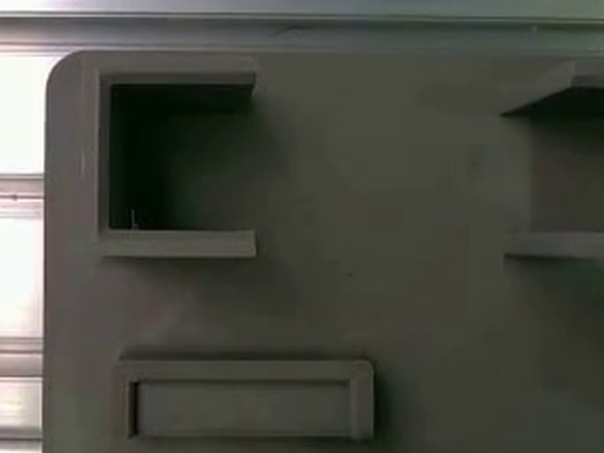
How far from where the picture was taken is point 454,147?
0.202 meters

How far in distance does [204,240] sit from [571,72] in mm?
81

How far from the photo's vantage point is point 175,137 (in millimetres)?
194

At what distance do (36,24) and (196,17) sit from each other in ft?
0.131

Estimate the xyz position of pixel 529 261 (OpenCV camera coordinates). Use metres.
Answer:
(0.053, 0.008, 0.205)

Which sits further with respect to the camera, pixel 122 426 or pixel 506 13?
pixel 506 13

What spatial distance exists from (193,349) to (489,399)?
0.233 feet

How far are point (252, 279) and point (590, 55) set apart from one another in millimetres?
102

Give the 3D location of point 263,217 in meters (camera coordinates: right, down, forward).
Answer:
(-0.009, -0.002, 0.197)

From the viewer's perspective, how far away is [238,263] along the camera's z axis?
19.6cm

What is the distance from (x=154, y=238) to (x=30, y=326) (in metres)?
0.061

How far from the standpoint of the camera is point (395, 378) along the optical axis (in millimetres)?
201

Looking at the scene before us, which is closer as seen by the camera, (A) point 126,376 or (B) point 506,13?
(A) point 126,376

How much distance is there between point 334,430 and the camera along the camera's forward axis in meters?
0.190

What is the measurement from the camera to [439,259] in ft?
0.662

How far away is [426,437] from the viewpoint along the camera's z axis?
202 mm

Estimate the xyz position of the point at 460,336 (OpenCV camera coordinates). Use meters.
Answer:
(0.037, 0.026, 0.203)

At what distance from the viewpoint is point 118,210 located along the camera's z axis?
0.166 metres

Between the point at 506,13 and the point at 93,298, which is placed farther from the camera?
the point at 506,13

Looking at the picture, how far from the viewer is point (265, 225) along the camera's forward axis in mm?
197

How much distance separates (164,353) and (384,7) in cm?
10.0
